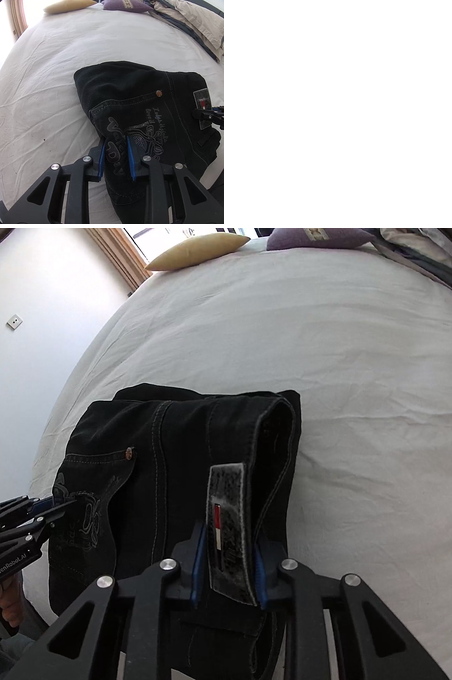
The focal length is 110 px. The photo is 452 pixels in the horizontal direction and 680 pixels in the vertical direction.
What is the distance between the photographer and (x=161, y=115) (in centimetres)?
14.8

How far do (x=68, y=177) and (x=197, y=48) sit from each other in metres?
0.889

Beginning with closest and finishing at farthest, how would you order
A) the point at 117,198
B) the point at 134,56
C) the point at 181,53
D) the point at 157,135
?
the point at 117,198 < the point at 157,135 < the point at 134,56 < the point at 181,53

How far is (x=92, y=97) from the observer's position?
135 millimetres

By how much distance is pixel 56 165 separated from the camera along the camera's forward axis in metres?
0.069

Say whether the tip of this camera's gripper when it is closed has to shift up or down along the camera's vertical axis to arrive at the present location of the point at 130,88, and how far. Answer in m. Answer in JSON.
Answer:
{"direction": "up", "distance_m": 0.070}

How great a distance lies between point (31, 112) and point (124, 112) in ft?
0.528

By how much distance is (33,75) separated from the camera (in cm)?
18.3

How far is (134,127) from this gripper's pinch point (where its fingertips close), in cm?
2.7

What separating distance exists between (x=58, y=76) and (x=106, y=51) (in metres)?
0.148

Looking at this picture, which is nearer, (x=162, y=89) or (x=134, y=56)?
(x=162, y=89)

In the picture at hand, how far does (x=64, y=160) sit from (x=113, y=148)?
80 mm

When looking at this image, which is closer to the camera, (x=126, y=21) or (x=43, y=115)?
(x=43, y=115)

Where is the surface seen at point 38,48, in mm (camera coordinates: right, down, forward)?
(-251, -211, 243)

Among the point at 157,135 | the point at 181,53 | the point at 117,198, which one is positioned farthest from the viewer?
the point at 181,53

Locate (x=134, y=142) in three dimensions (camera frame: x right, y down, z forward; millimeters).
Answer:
(24, 32, 106)

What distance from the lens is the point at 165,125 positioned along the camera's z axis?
0.474 ft

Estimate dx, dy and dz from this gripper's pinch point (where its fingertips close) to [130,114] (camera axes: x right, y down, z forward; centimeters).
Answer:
(1.7, -3.2, 0.7)

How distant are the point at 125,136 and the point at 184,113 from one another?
11.7cm

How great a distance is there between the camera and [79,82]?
0.156 metres

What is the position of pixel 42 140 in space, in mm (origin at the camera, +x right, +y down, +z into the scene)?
(-110, 44, 137)

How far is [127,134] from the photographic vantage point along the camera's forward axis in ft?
0.421

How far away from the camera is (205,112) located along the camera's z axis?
127mm

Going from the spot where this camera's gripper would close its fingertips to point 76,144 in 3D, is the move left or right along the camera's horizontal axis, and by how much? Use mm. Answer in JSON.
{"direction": "left", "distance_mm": 59}

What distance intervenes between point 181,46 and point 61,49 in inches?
22.18

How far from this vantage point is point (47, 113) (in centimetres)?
15.4
